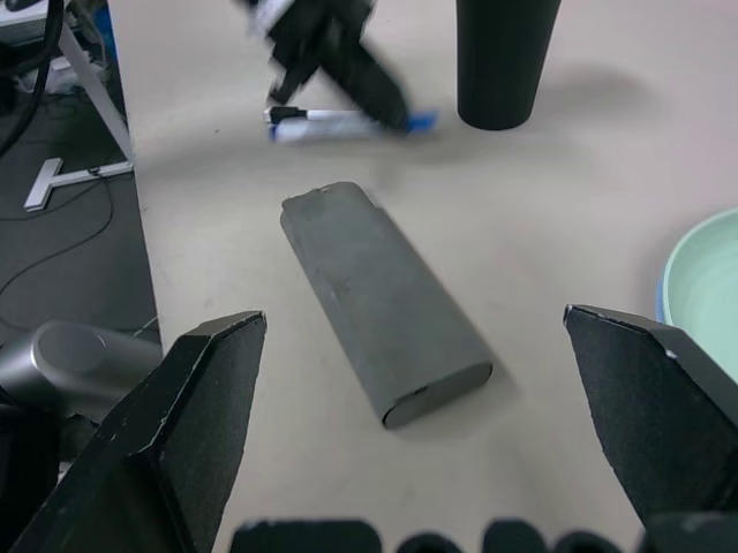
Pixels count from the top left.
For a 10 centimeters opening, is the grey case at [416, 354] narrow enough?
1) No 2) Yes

2) Yes

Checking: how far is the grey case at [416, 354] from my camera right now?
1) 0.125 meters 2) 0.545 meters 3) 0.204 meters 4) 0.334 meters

3) 0.204 meters

